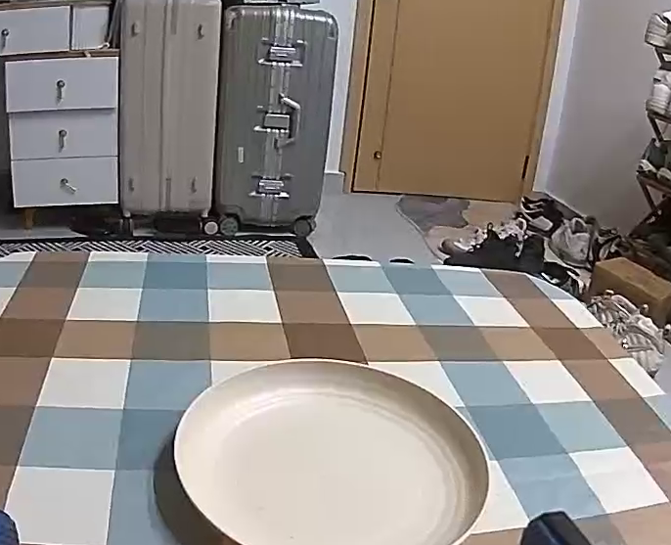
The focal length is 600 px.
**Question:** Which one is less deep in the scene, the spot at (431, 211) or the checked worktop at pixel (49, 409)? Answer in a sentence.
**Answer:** Of the checked worktop at pixel (49, 409) and the spot at (431, 211), the one nearer the lens is the checked worktop at pixel (49, 409).

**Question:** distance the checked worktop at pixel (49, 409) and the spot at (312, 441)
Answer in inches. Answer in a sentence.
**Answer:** The distance of the checked worktop at pixel (49, 409) from the spot at (312, 441) is about 8 in.

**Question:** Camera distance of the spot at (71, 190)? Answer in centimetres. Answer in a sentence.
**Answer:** From the lens, the spot at (71, 190) is about 179 cm away.

